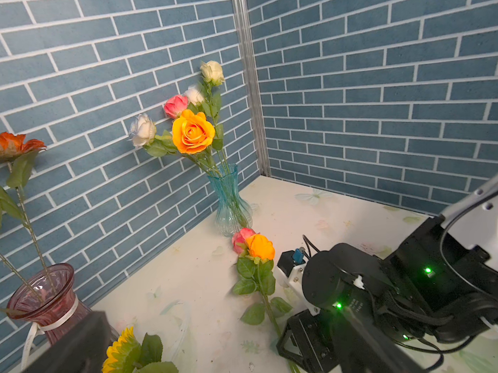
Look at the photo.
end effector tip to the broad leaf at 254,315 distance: 44.8 centimeters
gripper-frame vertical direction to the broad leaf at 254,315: down
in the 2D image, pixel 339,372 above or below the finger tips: below
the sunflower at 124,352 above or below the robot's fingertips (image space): below
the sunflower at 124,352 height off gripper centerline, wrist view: 35.3 centimeters down
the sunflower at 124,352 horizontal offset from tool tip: 16.5 centimeters to the left
